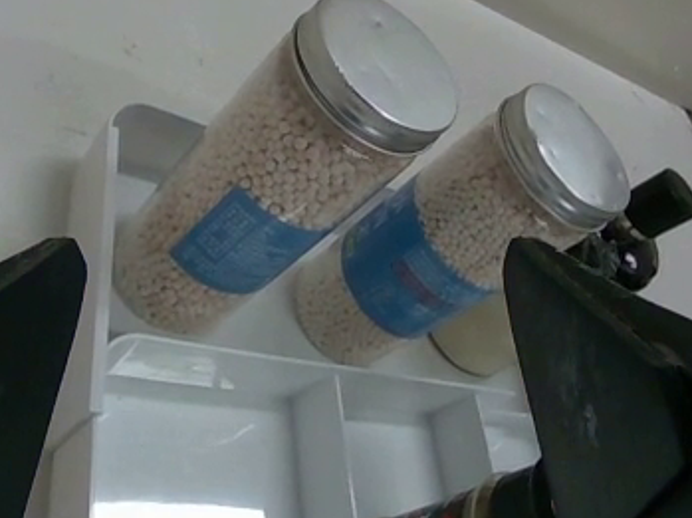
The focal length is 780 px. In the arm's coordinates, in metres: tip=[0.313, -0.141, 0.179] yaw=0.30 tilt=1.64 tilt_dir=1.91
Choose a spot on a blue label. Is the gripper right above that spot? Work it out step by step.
Blue label: pixel (401, 282)
Where the gripper would land: (7, 513)
Gap right in the picture: about 0.114 m
Gap up in the picture: about 0.095 m
Picture right, in the arm's axes = (cos(yaw), sin(yaw)) = (cos(0.30), sin(0.30)) = (0.955, 0.296)
Picture up, in the arm's axes = (-sin(yaw), cos(yaw)) = (-0.296, 0.955)
Move = gap right * picture right + gap up * picture up = 0.114 * (0.955, 0.296) + 0.095 * (-0.296, 0.955) = (0.081, 0.124) m
New position = tip + move = (0.313, -0.141) + (0.081, 0.124) = (0.394, -0.017) m
Distance to move = sqrt(0.081^2 + 0.124^2) = 0.148 m
Lined up (within 0.02 m)? 0.148 >= 0.02, so no
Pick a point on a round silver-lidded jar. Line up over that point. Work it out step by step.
Round silver-lidded jar: pixel (353, 94)
Where the gripper would land: (7, 513)
Gap right in the picture: about 0.028 m
Gap up in the picture: about 0.078 m
Picture right, in the arm's axes = (cos(yaw), sin(yaw)) = (cos(0.30), sin(0.30)) = (0.955, 0.296)
Picture up, in the arm's axes = (-sin(yaw), cos(yaw)) = (-0.296, 0.955)
Move = gap right * picture right + gap up * picture up = 0.028 * (0.955, 0.296) + 0.078 * (-0.296, 0.955) = (0.004, 0.083) m
New position = tip + move = (0.313, -0.141) + (0.004, 0.083) = (0.317, -0.058) m
Distance to move = sqrt(0.004^2 + 0.083^2) = 0.083 m
Lined up already (within 0.02 m)? 0.083 >= 0.02, so no
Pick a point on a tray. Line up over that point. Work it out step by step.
Tray: pixel (221, 465)
Where the gripper would land: (7, 513)
Gap right in the picture: about 0.074 m
Gap up in the picture: about 0.032 m
Picture right, in the arm's axes = (cos(yaw), sin(yaw)) = (cos(0.30), sin(0.30)) = (0.955, 0.296)
Picture up, in the arm's axes = (-sin(yaw), cos(yaw)) = (-0.296, 0.955)
Move = gap right * picture right + gap up * picture up = 0.074 * (0.955, 0.296) + 0.032 * (-0.296, 0.955) = (0.061, 0.052) m
New position = tip + move = (0.313, -0.141) + (0.061, 0.052) = (0.374, -0.089) m
Distance to move = sqrt(0.061^2 + 0.052^2) = 0.080 m
Lined up already (within 0.02 m)? 0.080 >= 0.02, so no
